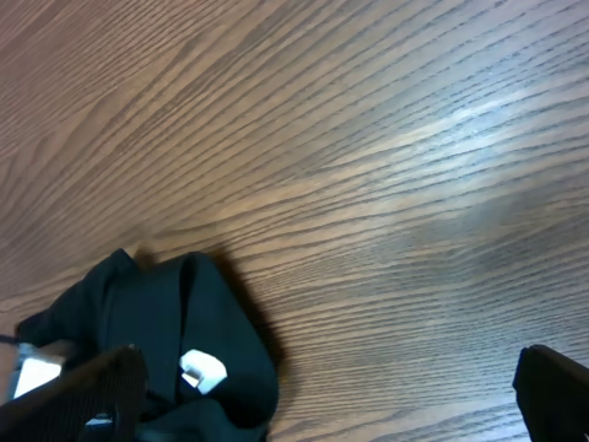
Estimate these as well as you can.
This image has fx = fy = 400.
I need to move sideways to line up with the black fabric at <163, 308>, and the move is 11 centimeters left.
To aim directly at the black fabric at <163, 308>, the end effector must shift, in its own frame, down.
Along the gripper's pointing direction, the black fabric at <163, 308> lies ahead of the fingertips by 15 centimeters.
